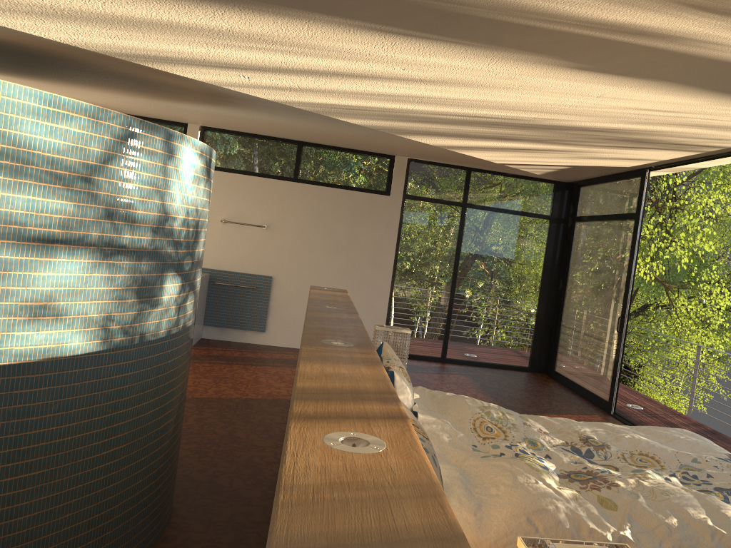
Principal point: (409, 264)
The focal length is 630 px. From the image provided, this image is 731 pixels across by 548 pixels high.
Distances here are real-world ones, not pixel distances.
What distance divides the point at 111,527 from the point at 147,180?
50.6 inches

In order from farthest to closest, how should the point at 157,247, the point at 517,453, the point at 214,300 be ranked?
the point at 214,300 → the point at 517,453 → the point at 157,247

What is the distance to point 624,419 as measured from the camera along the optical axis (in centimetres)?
619

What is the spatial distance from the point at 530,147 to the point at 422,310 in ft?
12.5

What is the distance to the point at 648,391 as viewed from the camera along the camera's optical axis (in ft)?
63.1

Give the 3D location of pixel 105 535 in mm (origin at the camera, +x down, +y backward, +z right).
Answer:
(988, -2300, -1110)

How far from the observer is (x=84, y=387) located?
2.12 meters

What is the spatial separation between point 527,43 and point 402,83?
0.63m

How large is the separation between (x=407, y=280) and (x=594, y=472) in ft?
17.8

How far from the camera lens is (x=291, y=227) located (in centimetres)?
754

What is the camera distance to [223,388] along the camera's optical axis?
5358mm

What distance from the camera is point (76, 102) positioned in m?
1.96

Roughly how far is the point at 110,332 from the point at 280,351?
5.19 m

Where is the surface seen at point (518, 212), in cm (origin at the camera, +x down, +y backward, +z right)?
(-67, -803, 139)

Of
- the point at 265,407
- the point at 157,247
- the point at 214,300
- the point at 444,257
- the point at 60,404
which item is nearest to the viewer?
the point at 60,404

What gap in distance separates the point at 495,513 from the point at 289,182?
602 cm

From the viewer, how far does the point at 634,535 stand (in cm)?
206

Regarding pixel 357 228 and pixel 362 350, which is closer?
pixel 362 350

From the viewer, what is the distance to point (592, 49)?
2.01 m

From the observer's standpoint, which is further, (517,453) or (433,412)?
(433,412)

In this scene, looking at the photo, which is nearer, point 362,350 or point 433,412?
point 362,350

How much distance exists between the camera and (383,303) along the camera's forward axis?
774 cm

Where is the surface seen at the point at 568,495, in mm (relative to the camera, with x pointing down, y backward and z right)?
(812, -2217, 558)
